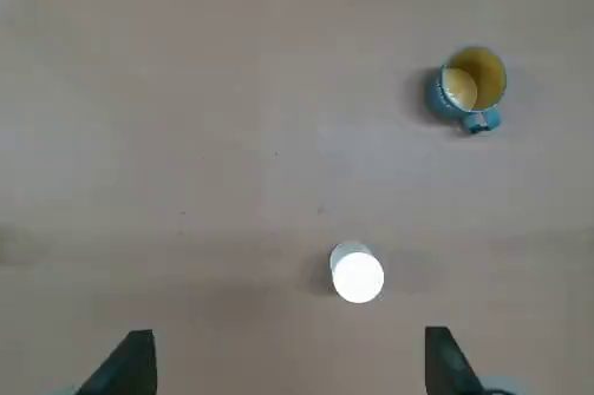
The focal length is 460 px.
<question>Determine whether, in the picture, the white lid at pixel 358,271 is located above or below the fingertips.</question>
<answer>Above</answer>
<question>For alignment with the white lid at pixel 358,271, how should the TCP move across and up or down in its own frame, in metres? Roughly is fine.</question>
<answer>Right by 0.05 metres / down by 0.10 metres</answer>
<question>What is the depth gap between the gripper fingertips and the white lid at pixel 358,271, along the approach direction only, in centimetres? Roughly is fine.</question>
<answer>36 centimetres</answer>
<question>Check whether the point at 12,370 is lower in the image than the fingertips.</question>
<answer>Yes</answer>
